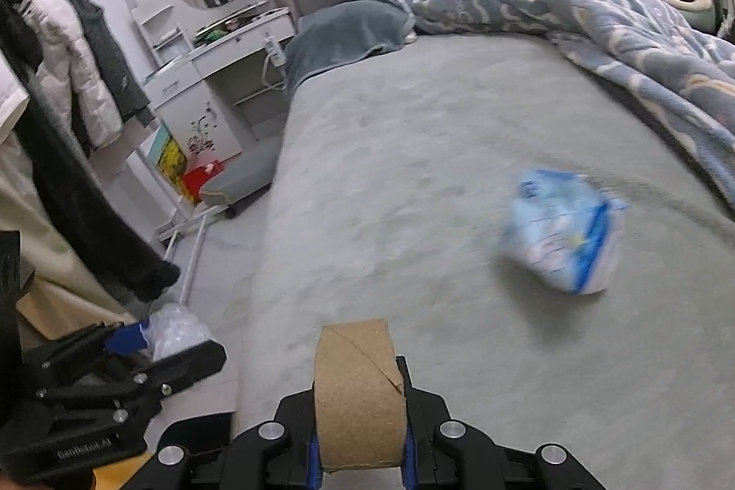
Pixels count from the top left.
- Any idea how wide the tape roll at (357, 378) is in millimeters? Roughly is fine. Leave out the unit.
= 23
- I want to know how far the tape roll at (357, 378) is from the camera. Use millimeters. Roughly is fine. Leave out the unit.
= 84
